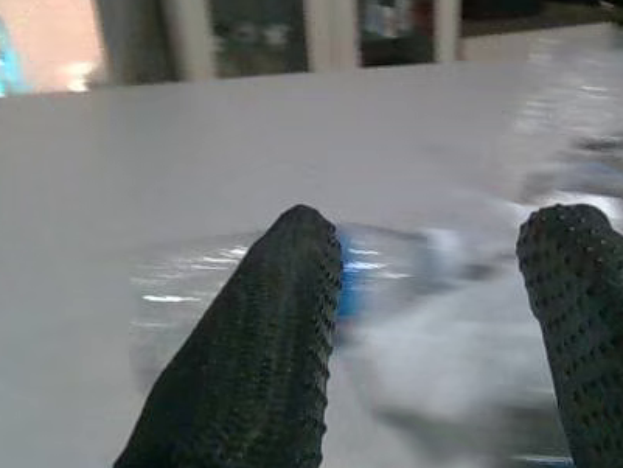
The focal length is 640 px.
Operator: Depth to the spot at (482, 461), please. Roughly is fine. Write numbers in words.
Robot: Twenty centimetres.
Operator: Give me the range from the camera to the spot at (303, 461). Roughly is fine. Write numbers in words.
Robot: Seven centimetres.
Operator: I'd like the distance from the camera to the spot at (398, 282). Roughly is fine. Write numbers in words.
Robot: Twenty-eight centimetres.
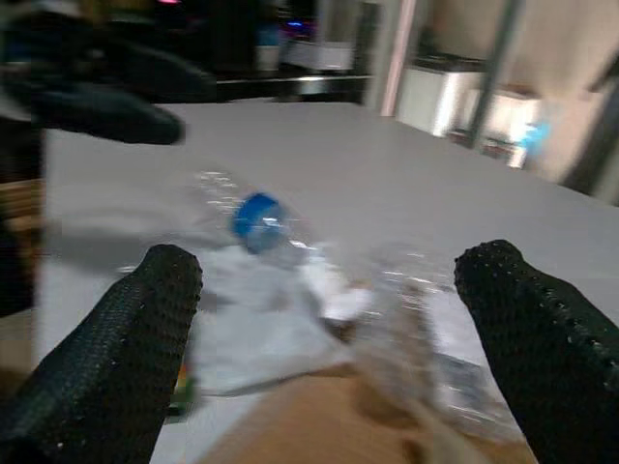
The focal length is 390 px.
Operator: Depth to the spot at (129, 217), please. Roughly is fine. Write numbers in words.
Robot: Thirty-seven centimetres.
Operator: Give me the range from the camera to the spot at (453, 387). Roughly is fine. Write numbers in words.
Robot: Eighteen centimetres.
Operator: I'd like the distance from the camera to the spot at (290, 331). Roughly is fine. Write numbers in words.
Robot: Twenty-four centimetres.
